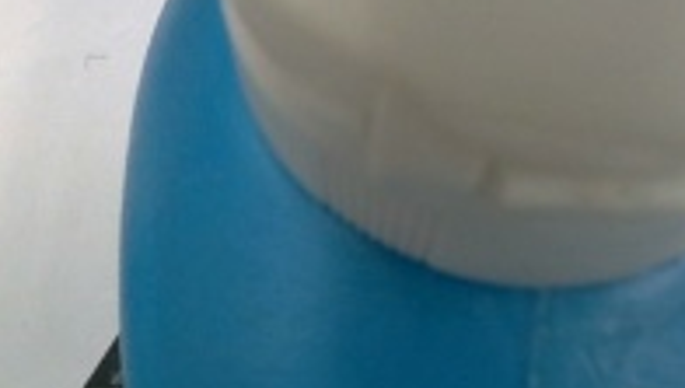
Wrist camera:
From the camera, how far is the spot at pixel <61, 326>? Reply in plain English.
The spot at pixel <61, 326> is at a depth of 213 millimeters.
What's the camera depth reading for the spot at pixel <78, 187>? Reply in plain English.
Measured from the camera, the spot at pixel <78, 187> is 232 millimeters away.
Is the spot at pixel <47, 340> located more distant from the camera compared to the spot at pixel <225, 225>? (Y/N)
Y
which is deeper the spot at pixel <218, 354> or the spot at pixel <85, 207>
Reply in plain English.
For the spot at pixel <218, 354> versus the spot at pixel <85, 207>, the deeper object is the spot at pixel <85, 207>.
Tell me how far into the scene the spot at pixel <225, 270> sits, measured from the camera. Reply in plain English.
Looking through the camera, the spot at pixel <225, 270> is about 60 millimeters away.
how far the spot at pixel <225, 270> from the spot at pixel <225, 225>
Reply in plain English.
From the spot at pixel <225, 270> to the spot at pixel <225, 225> it is 4 millimeters.
